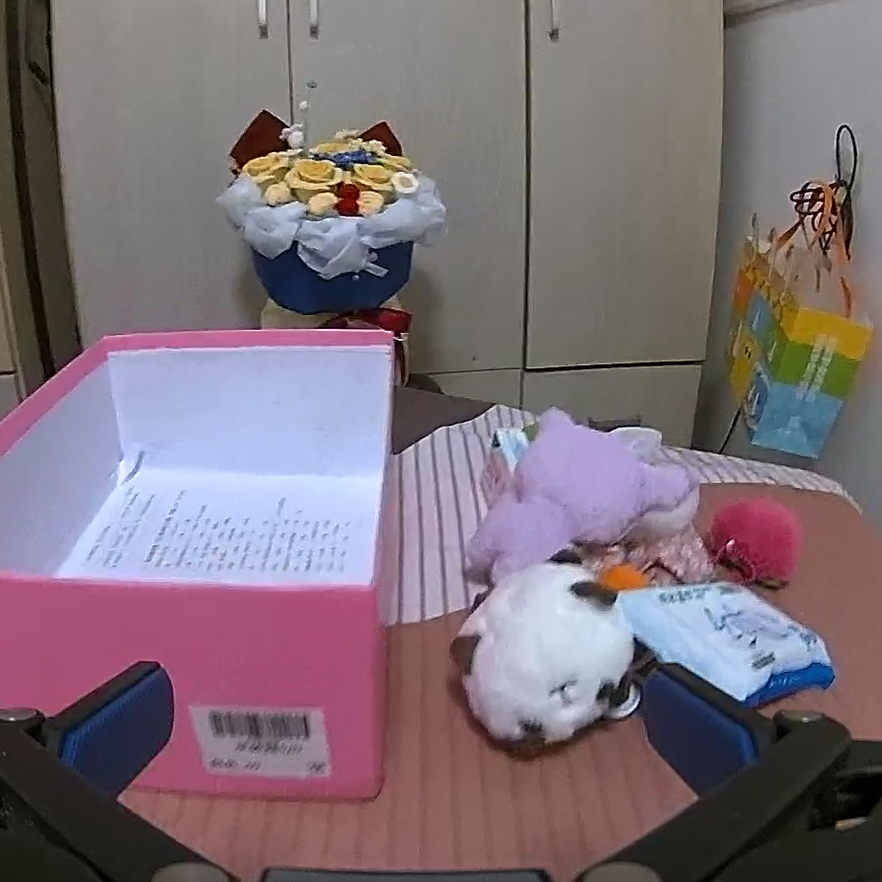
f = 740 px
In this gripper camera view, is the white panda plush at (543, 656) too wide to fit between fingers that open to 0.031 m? yes
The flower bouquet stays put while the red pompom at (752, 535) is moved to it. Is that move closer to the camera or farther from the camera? farther
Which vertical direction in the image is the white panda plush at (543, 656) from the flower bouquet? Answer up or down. down
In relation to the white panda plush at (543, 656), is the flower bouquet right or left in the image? left
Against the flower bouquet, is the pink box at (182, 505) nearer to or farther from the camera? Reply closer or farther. closer
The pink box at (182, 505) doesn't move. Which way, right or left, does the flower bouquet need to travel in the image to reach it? left
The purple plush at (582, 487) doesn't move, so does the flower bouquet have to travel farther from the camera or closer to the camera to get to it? closer
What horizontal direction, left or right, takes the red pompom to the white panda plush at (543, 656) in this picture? left
